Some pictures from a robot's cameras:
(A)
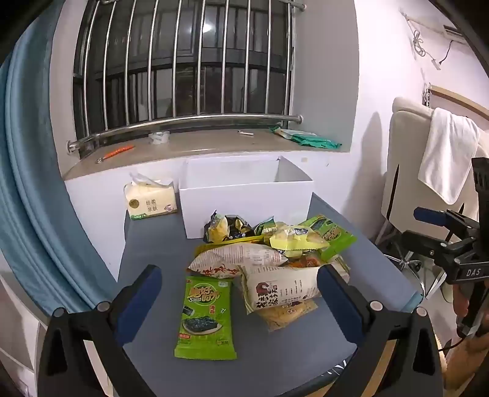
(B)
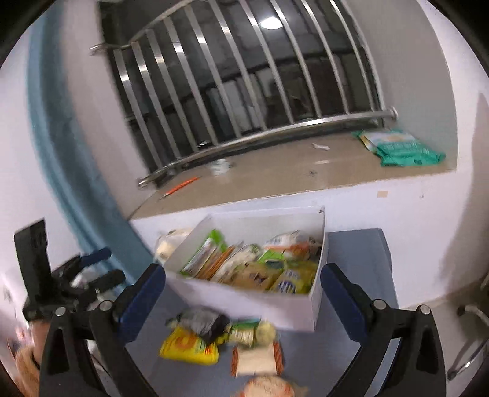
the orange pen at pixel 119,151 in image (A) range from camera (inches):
25
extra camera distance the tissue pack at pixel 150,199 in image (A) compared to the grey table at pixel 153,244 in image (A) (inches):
2
